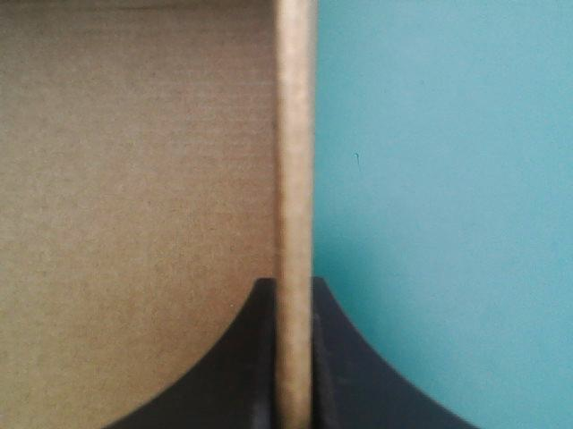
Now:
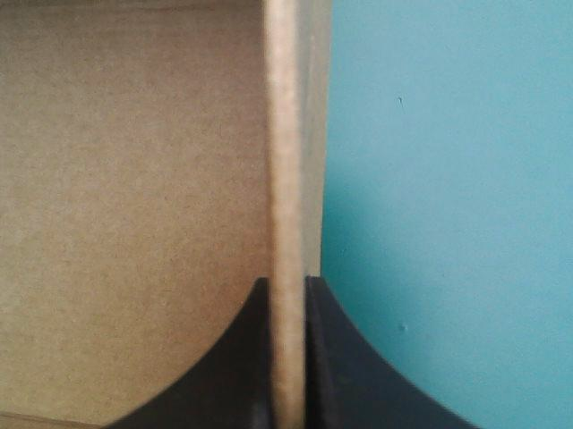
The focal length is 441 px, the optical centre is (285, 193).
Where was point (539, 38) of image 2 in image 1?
[477, 109]
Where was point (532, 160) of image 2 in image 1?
[463, 213]
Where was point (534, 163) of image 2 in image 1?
[466, 216]
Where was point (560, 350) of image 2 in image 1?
[478, 388]
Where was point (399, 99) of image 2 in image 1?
[355, 152]
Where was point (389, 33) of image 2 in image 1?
[351, 95]
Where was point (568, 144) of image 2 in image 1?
[496, 201]
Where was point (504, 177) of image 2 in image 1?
[439, 226]
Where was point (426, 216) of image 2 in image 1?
[369, 256]
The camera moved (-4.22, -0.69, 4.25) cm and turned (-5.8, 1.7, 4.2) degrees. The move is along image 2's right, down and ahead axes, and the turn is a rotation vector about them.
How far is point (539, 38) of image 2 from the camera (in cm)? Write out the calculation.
Match in image 1: (477, 109)
Lens distortion: small
Corrected for the turn = (477, 109) rotated by (5.8, -1.7, -4.2) degrees = (458, 49)
Disparity in x = 458 - 539 = -81 px
Pixels from centre = 458 - 285 = 173 px
Depth = (focal length * move right - pixels from centre * move ahead) / disparity = (441 * (-4.22) - 173 * 4.25) / (-81) = (-1861.02 - 735.25) / (-81) = -2596.27 / (-81) = 32.1 cm
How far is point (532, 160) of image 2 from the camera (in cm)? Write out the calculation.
Match in image 1: (463, 213)
Lens distortion: small
Corrected for the turn = (463, 213) rotated by (5.8, -1.7, -4.2) degrees = (448, 156)
Disparity in x = 448 - 532 = -84 px
Pixels from centre = 448 - 285 = 163 px
Depth = (focal length * move right - pixels from centre * move ahead) / disparity = (441 * (-4.22) - 163 * 4.25) / (-84) = (-1861.02 - 692.75) / (-84) = -2553.77 / (-84) = 30.4 cm
